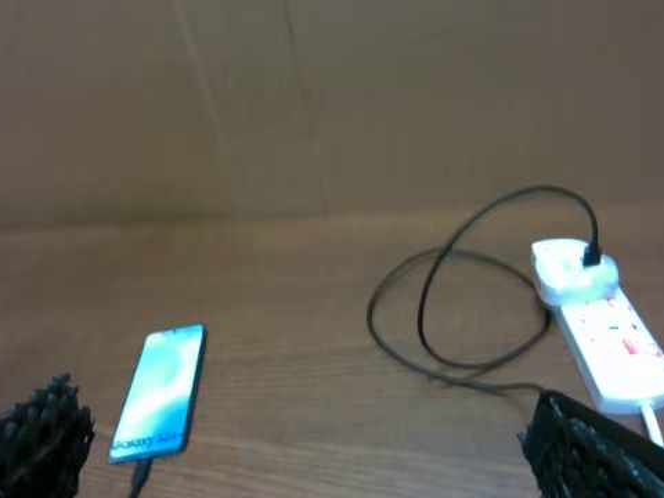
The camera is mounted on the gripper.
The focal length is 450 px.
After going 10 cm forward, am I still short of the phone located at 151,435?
yes
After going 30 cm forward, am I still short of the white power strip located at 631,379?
no
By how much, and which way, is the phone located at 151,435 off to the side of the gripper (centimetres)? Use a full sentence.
Seen from the wrist camera, the phone located at 151,435 is offset from the fingertips by 15.8 cm left.
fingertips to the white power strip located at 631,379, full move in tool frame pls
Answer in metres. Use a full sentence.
Measured from the fingertips in the end effector's frame, the white power strip located at 631,379 lies 0.254 m right, 0.176 m down and 0.213 m forward.
